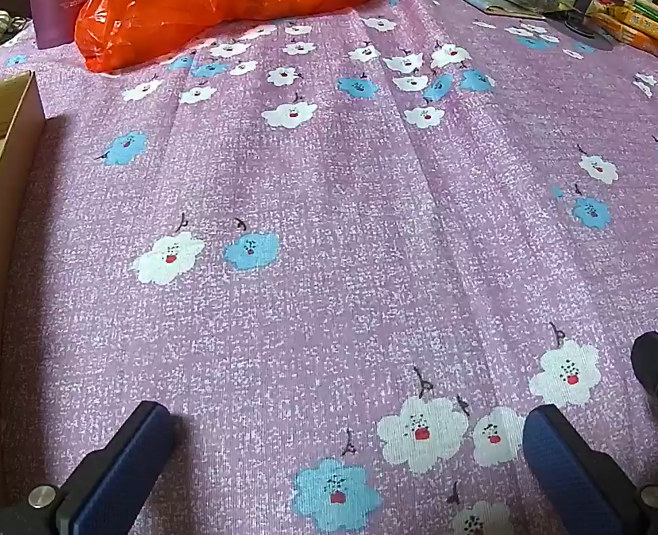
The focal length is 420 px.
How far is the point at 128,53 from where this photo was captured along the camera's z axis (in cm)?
23.6

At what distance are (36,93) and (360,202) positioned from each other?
0.676 ft

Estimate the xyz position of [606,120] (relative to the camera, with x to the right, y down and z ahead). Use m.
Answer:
(0.183, -0.101, 0.219)

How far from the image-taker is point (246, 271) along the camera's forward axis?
0.14m

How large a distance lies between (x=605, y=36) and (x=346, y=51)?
0.33m

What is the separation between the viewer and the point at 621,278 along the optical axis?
0.14m

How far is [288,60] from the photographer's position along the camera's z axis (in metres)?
0.23

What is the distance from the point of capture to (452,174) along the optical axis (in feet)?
0.57

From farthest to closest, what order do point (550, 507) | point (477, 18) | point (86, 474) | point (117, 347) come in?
1. point (477, 18)
2. point (117, 347)
3. point (550, 507)
4. point (86, 474)

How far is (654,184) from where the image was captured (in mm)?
184

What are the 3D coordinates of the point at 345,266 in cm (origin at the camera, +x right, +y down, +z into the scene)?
(0.6, 0.0, 14.6)

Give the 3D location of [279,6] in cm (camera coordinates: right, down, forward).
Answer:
(-3.9, -19.3, 26.3)

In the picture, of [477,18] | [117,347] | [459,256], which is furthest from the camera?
[477,18]

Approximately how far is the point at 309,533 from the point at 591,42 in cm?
45.3

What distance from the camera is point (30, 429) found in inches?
4.13

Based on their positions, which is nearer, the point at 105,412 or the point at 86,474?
the point at 86,474

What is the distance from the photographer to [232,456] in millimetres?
106

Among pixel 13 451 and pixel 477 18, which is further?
pixel 477 18

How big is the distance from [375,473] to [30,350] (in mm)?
127

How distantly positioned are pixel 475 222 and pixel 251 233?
8.8cm

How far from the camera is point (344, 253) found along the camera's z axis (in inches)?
5.87

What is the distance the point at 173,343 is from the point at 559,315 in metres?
0.13

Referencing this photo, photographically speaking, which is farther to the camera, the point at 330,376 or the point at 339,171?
the point at 339,171
